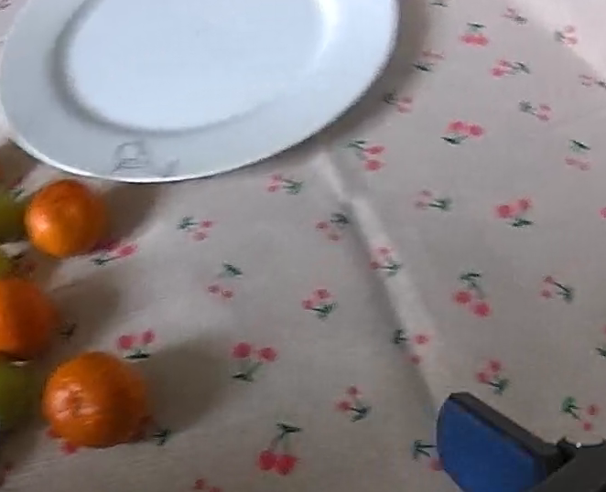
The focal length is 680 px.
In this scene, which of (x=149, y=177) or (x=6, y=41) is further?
(x=6, y=41)

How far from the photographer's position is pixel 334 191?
0.902 feet

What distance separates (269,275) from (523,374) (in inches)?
3.94

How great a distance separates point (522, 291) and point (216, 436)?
0.121m

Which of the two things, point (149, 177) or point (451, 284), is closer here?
point (451, 284)

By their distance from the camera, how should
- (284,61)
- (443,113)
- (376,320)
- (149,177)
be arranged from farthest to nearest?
(284,61) > (443,113) > (149,177) > (376,320)

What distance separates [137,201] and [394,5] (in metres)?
0.155

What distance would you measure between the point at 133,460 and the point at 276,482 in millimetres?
51

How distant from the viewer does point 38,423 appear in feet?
0.755

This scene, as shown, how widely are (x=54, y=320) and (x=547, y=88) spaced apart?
0.233 meters

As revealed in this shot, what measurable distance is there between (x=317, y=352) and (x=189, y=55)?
17.0 cm

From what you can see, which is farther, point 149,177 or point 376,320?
point 149,177

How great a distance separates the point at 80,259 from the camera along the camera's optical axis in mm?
269

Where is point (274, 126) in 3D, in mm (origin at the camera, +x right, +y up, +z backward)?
(-12, 50, -285)

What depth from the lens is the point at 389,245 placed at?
0.846 ft

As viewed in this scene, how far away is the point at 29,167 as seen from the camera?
30.1 cm

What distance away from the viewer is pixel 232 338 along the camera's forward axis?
0.799 feet

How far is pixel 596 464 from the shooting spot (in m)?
0.083

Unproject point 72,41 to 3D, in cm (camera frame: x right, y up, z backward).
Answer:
(-12.2, 11.0, -33.9)

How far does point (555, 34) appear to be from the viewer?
31.5cm

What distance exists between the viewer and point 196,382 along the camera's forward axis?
0.772 ft

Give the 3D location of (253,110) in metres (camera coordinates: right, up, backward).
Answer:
(-0.022, 0.060, -0.298)

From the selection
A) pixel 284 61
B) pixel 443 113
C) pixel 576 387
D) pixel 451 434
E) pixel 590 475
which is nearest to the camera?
pixel 590 475
